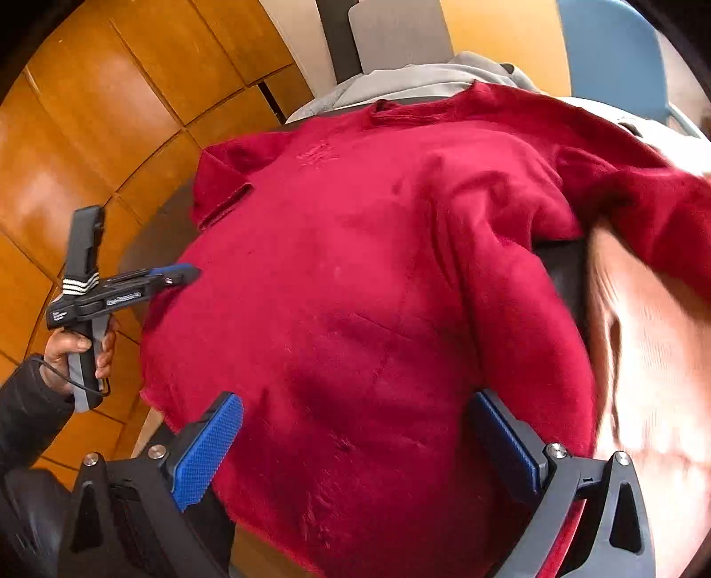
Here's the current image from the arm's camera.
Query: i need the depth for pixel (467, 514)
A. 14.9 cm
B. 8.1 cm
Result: B.
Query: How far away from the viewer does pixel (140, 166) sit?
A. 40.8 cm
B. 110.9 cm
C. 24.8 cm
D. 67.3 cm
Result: D.
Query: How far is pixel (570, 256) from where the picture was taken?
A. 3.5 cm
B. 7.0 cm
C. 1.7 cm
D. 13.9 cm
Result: D.
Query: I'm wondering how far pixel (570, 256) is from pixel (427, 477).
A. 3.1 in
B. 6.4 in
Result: B.
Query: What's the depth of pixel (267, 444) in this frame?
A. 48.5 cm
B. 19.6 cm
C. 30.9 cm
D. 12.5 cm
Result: D.
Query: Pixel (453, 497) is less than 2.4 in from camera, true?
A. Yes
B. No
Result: B.
